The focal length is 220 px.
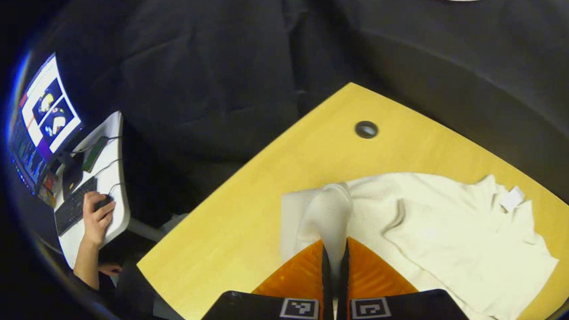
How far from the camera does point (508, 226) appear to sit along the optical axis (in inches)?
8.59

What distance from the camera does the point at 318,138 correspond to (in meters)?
0.445

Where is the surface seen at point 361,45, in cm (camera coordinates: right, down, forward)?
(16.1, -30.1, 40.6)

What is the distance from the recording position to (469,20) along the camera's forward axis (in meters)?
0.182

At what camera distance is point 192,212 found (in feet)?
1.282

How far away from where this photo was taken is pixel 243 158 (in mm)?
1021

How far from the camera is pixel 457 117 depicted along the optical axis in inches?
13.39

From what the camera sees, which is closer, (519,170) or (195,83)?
(519,170)

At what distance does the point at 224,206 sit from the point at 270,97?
50.4 centimetres

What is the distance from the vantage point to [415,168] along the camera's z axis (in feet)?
1.169

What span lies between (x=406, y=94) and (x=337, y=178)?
0.280 meters

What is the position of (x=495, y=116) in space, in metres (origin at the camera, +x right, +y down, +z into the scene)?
(0.403, -0.098, 0.258)

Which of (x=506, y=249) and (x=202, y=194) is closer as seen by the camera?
(x=506, y=249)

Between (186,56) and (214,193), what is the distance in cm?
49.8

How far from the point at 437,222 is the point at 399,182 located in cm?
10.7

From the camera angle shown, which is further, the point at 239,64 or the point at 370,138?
the point at 239,64

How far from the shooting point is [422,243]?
0.861ft

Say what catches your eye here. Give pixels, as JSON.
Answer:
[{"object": "white side desk", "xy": [105, 174]}]
